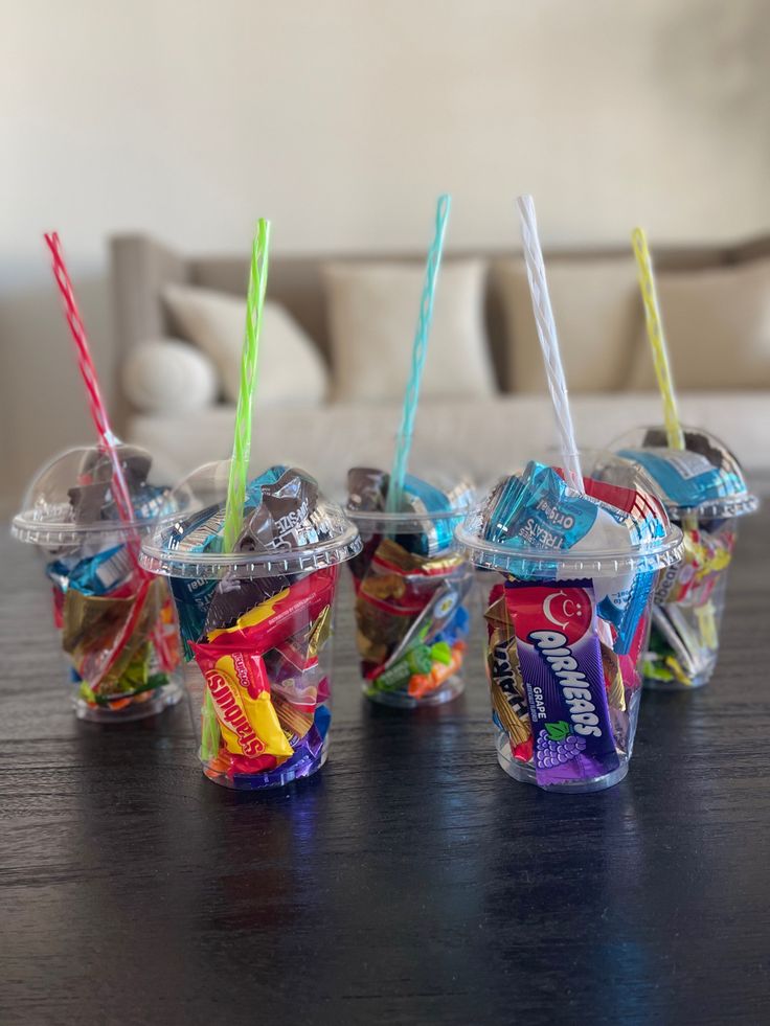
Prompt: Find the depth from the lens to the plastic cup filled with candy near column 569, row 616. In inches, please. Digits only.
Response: 21.4

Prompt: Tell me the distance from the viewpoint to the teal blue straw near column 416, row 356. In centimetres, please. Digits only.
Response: 66.0

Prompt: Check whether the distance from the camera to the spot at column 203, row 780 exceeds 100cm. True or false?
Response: false

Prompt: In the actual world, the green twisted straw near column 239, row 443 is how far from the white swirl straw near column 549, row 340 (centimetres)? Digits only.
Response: 14.8

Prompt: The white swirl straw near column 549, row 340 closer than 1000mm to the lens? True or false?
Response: true

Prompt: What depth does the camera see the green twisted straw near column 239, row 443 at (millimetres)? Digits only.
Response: 584

